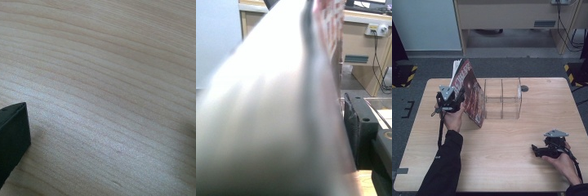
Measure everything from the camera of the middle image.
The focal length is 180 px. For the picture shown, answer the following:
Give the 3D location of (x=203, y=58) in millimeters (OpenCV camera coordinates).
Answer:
(-638, -283, 1348)

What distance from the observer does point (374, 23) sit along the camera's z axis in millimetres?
1305

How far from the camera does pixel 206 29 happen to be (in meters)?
1.247

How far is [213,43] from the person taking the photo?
4.250ft

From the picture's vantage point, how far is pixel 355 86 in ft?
6.218

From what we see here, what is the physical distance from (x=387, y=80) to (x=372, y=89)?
365 millimetres

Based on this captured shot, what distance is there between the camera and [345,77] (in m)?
2.059

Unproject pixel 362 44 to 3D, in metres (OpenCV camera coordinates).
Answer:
(0.560, -0.440, 1.396)

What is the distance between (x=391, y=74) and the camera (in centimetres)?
199.5

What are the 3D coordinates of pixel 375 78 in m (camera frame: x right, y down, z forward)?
(0.808, -0.191, 1.677)

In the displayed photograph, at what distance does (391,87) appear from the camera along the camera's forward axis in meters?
1.855

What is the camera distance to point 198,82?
1.441 meters

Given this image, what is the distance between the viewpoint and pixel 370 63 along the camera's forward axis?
4.917 ft

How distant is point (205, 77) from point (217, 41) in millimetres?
312

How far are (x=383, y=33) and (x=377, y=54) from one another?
0.174m
